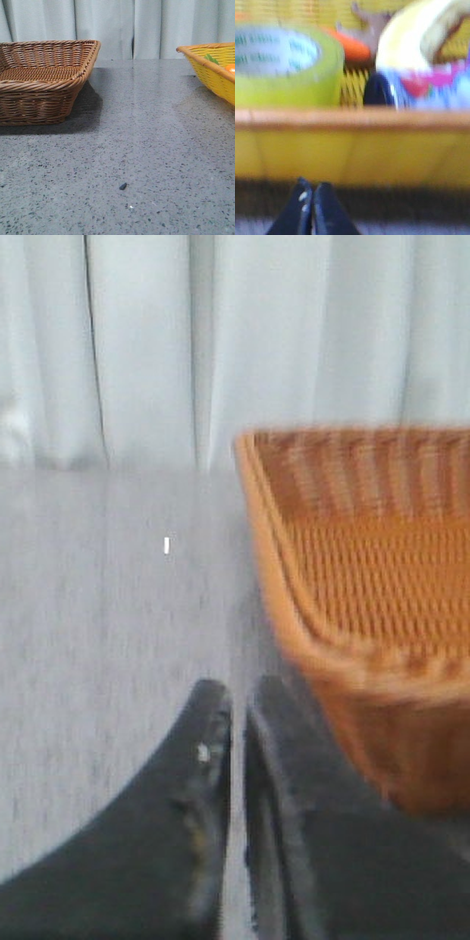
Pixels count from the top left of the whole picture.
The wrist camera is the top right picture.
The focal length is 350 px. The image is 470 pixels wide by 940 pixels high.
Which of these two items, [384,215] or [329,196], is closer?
[329,196]

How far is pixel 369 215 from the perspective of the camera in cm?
20.3

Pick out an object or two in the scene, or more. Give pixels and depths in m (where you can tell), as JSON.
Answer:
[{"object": "tape", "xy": [255, 65], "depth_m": 0.267}, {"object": "orange carrot toy", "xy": [348, 47]}, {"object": "can", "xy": [438, 87], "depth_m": 0.220}, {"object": "banana", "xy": [424, 21], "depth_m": 0.305}, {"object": "yellow basket", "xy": [294, 144], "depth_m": 0.163}]

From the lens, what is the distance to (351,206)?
0.206m

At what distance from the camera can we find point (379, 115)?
5.89 inches

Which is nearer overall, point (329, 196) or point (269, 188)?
point (329, 196)

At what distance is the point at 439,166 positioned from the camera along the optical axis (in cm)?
18.8

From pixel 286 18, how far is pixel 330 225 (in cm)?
32.7

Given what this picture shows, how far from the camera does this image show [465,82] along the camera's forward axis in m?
0.225

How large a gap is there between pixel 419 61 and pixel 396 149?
125mm

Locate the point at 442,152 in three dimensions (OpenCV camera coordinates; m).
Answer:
(0.042, 0.016, 0.174)

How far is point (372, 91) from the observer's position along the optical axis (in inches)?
9.14

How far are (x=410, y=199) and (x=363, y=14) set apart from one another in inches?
8.73

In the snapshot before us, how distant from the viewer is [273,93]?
18.4 cm

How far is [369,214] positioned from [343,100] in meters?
0.110

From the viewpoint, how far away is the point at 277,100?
186 mm

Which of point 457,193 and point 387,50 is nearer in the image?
point 457,193

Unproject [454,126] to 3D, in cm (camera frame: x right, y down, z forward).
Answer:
(4.2, 0.4, 15.3)
